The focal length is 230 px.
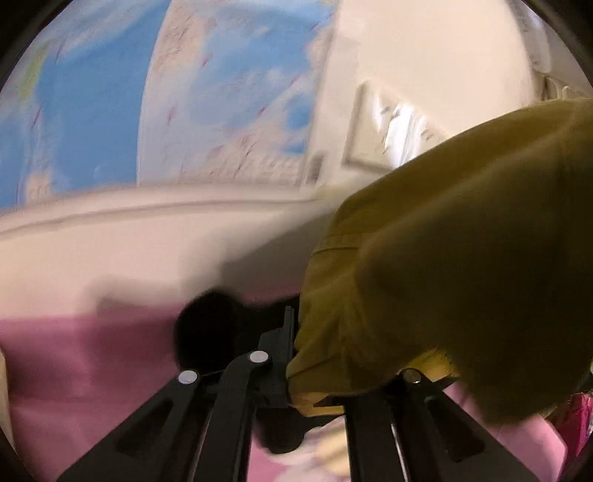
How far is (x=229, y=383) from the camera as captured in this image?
2.57 inches

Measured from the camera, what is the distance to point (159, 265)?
18.0cm

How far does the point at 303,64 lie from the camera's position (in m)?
0.13

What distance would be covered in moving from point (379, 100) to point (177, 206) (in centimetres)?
20.4

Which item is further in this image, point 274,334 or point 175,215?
point 175,215

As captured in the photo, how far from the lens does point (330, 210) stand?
0.23 m

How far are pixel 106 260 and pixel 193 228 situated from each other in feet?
0.29

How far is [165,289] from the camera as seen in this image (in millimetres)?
196

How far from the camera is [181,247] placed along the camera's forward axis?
0.18m

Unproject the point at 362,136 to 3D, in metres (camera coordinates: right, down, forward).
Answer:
(0.064, -0.111, 0.188)

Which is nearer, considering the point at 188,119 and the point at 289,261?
the point at 188,119

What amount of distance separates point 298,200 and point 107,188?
0.543 ft

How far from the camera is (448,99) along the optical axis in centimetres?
20.1

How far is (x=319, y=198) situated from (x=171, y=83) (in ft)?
0.54

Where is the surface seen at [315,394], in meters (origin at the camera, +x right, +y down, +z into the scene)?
(0.007, 0.046, 0.065)

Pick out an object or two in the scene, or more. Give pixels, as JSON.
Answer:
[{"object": "olive-brown garment", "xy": [463, 259]}, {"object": "black garment", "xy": [208, 329]}, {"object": "pink sheet", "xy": [85, 375]}]

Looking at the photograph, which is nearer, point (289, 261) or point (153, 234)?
point (153, 234)

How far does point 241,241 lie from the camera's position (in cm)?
20.6
